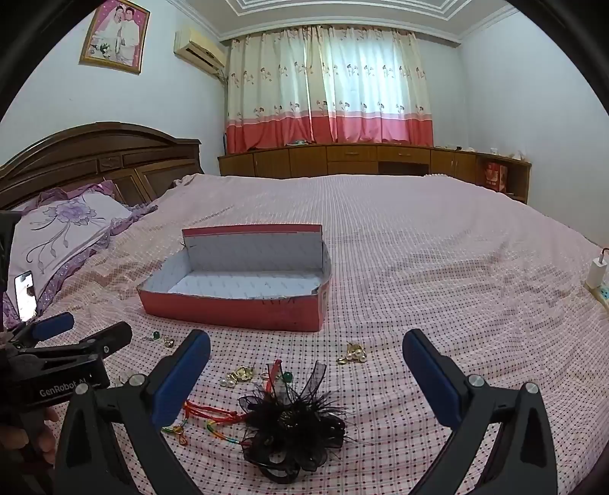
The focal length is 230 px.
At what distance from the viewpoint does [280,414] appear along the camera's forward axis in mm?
134

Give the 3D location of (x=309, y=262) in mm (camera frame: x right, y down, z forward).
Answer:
(6, -4, 412)

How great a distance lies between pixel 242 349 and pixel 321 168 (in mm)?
2217

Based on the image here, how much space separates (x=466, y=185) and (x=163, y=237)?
1.492 metres

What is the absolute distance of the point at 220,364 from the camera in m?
0.220

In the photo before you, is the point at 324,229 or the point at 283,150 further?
the point at 283,150

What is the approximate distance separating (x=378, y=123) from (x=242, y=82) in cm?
162.0

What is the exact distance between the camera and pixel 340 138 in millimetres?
2298

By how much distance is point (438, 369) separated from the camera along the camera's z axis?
70 millimetres

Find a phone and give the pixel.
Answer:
(26, 295)

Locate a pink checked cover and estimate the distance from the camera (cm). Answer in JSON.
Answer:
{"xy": [438, 267], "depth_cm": 35.1}

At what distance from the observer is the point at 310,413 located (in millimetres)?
132

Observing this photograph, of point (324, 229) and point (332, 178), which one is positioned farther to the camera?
point (332, 178)

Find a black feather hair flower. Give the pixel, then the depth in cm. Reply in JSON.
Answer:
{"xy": [293, 427], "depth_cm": 12.7}

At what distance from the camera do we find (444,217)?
579 mm

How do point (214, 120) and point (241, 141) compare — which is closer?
point (214, 120)

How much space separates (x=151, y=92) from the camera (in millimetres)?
1023

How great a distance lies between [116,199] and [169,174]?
54.6 centimetres

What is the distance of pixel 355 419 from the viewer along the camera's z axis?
15.6 centimetres

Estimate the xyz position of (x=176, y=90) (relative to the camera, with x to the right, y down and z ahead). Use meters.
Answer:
(-1.053, -1.413, 1.278)
